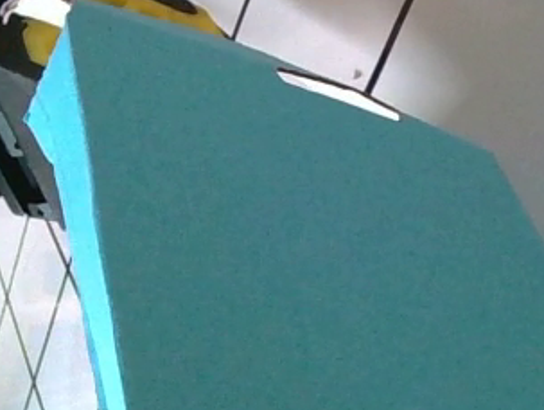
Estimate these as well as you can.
(1) depth from camera for the spot at (259,304)
Measure in millimetres. Return JSON.
Solution: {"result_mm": 117}
(2) How far is it from the spot at (390,261) over to the spot at (510,121) (millimetres)? Return JSON.
Solution: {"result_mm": 78}
(3) What is the direct line distance between the spot at (60,250) and the spot at (234,87) (millimetres)? Return JSON.
Solution: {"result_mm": 375}
(4) How far away from the viewer does the spot at (510,121) sit (millimetres)? Return JSON.
Solution: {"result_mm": 199}
(5) depth from camera for the spot at (234,87)
Measure in millimetres. Return JSON.
Solution: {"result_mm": 153}
(6) If you measured from the camera, would the spot at (60,250) or the spot at (139,62) be closer? Return JSON.
Solution: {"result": "spot at (139,62)"}
